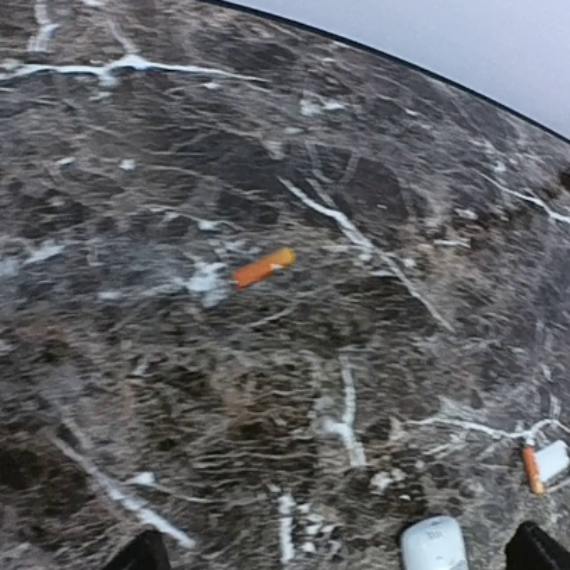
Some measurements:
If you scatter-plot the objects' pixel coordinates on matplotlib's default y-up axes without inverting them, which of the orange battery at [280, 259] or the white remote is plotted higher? the white remote
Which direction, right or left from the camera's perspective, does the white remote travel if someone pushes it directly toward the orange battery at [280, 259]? left
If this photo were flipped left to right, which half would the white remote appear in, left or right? left
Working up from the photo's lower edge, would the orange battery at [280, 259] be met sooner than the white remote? no
